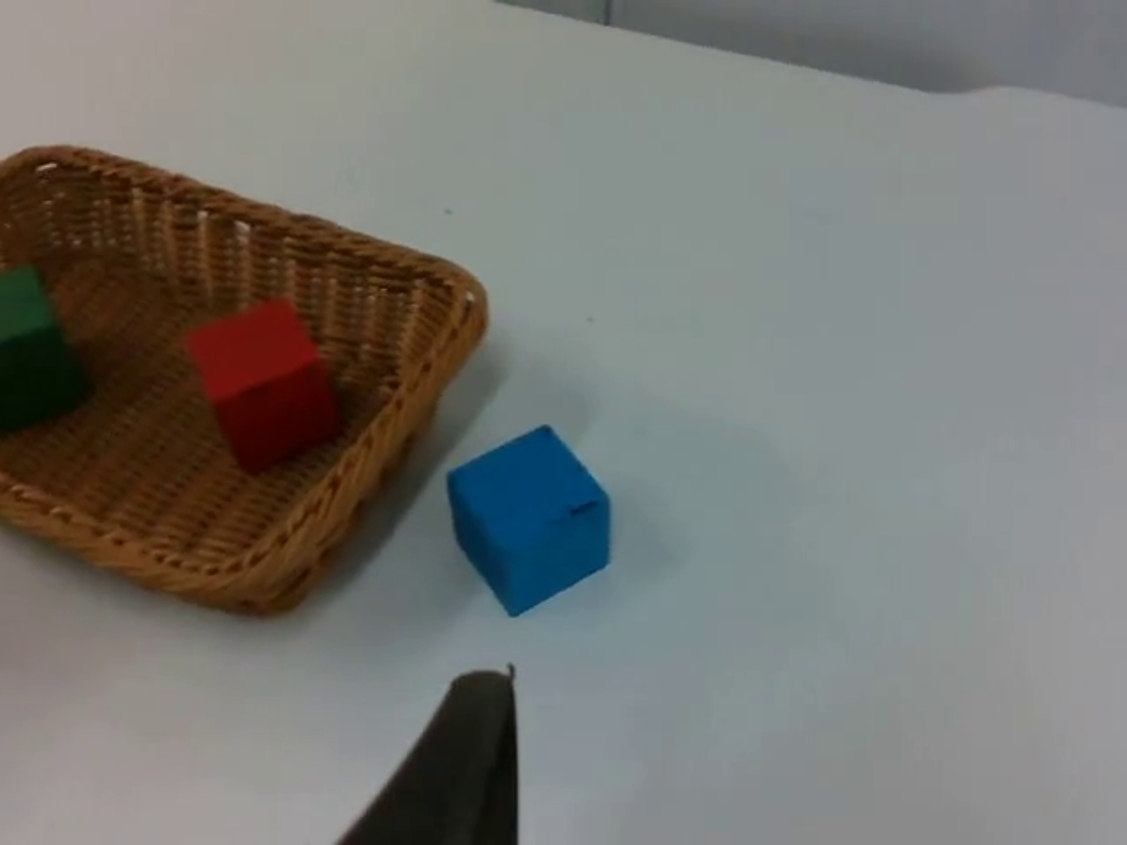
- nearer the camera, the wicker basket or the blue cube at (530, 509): The blue cube.
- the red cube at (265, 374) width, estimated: 4.8 centimetres.
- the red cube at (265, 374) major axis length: 6.7 centimetres.
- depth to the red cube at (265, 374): 45.8 centimetres.
